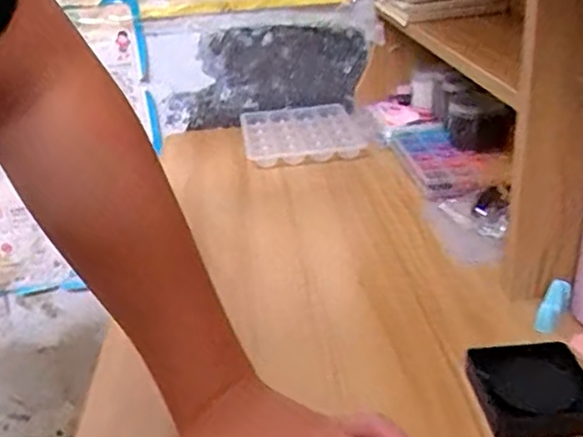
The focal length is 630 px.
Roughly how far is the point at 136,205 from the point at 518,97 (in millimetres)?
310

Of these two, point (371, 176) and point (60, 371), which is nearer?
point (371, 176)

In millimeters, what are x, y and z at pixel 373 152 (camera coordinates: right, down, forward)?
(112, -91, 869)

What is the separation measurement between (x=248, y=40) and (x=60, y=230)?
619 millimetres

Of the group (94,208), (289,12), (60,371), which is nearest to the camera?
(94,208)

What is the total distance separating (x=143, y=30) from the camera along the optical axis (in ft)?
3.144

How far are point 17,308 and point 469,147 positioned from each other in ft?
2.750

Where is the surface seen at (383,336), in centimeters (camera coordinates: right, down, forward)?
(7.8, 10.0, 53.8)

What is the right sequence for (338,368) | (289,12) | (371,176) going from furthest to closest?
(289,12) > (371,176) > (338,368)

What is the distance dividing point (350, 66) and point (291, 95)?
104mm

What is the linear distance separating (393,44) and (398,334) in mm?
591

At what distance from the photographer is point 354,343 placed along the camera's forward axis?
53.4cm

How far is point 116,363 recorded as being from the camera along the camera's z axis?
47.4 cm

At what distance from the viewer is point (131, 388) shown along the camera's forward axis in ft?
1.547

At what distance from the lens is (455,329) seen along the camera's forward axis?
21.37 inches

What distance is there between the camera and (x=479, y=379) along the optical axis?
0.464 m

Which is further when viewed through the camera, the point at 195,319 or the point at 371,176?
the point at 371,176

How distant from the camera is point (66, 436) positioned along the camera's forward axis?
129.0cm

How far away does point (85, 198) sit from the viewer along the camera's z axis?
407 millimetres

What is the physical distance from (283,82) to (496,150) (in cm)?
38.3

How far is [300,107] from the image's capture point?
1.010m

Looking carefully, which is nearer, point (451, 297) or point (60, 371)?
point (451, 297)

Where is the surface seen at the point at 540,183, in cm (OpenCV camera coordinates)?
(22.1, -3.2, 56.4)
